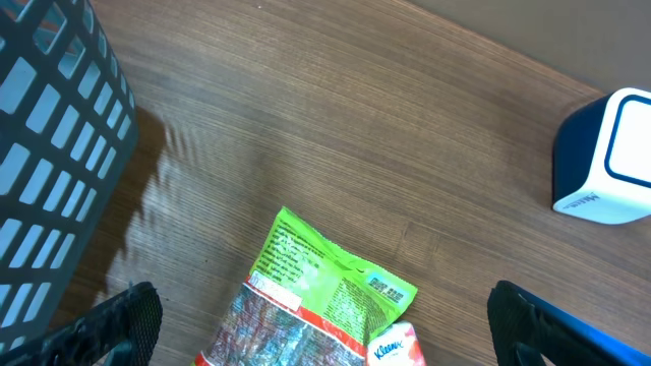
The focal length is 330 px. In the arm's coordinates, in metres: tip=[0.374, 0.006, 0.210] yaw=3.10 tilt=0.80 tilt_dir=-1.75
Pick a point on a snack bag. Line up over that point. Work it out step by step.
Snack bag: pixel (319, 300)
Going straight down, the gripper lands at: (290, 298)
Gap right in the picture ≈ 0.024 m
Gap up in the picture ≈ -0.001 m
Picture right, in the arm's axes = (cos(yaw), sin(yaw)) = (cos(3.10), sin(3.10)) = (-0.999, 0.042)
Picture up, in the arm's axes = (-sin(yaw), cos(yaw)) = (-0.042, -0.999)
Move = gap right · picture right + gap up · picture up = 0.024 · (-0.999, 0.042) + (-0.001) · (-0.042, -0.999) = (-0.024, 0.002) m
Target = tip + move = (0.374, 0.006) + (-0.024, 0.002) = (0.350, 0.008) m
Distance to move = √((-0.024)² + 0.002²) = 0.024 m
Lined up already (within 0.02 m)? 0.024 ≥ 0.02, so no
